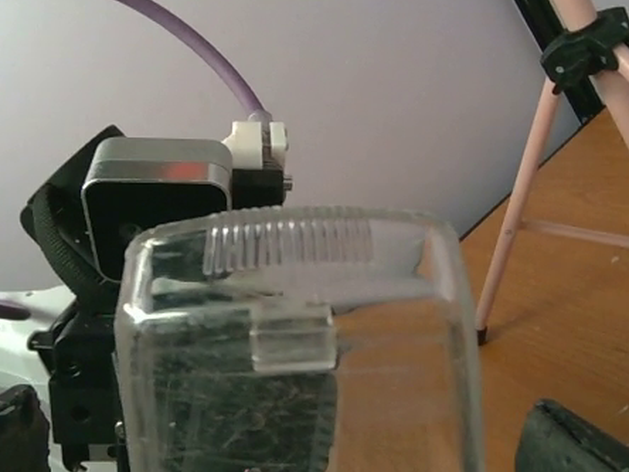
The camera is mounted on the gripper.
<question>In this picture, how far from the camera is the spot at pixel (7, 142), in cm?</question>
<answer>63.7</answer>
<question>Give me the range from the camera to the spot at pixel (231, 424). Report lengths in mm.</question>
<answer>73</answer>
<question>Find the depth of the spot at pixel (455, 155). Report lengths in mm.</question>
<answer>850</answer>
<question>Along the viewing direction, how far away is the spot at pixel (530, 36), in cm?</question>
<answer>85.9</answer>
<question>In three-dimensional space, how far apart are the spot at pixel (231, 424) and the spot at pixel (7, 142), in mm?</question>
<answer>682</answer>
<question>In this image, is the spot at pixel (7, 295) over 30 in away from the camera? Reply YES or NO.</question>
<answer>NO</answer>
